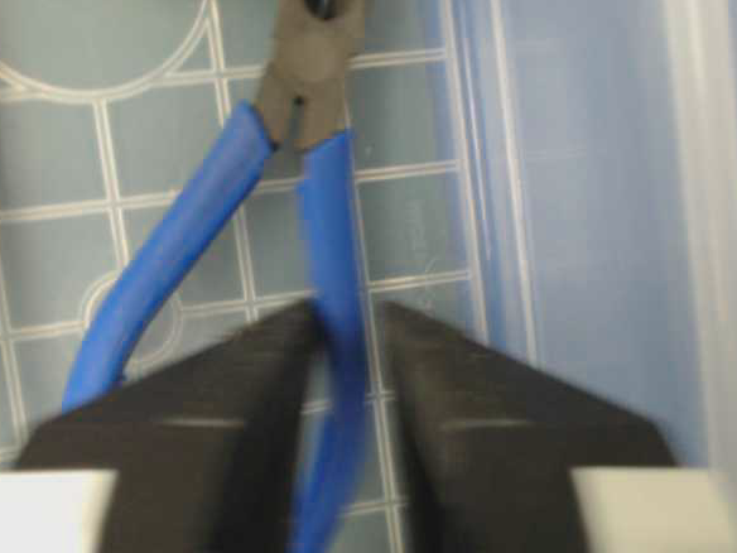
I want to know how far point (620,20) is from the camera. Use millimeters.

180

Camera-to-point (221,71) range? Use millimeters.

176

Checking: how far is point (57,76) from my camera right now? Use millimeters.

174

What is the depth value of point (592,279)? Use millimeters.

185

